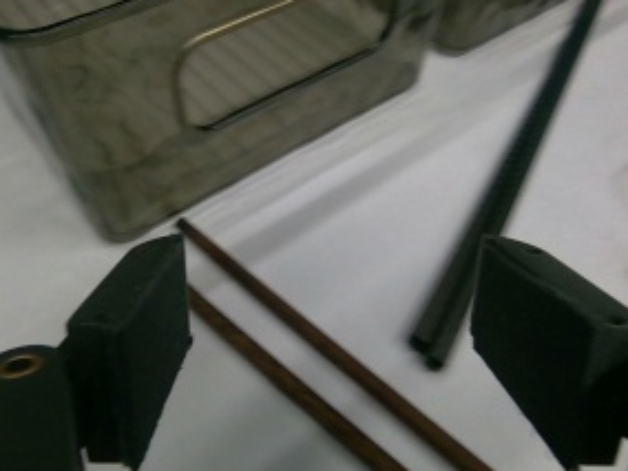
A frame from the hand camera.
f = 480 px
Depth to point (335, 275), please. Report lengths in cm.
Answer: 15.7 centimeters.
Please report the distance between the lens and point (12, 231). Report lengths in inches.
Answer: 6.2 inches.
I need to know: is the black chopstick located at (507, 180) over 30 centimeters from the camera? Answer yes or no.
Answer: No.
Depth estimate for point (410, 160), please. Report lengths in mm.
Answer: 189 millimeters.
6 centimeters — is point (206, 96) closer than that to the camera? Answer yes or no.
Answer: No.
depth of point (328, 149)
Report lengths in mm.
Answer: 189 millimeters.
